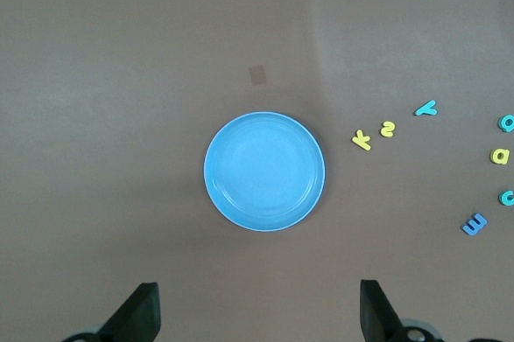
In the wrist view, the vertical jog that puts the tool tip in line with the blue plate at [264, 162] is 22 millimeters up.
Measured along the approach axis, the fingertips are short of the blue plate at [264, 162] by 408 millimeters.
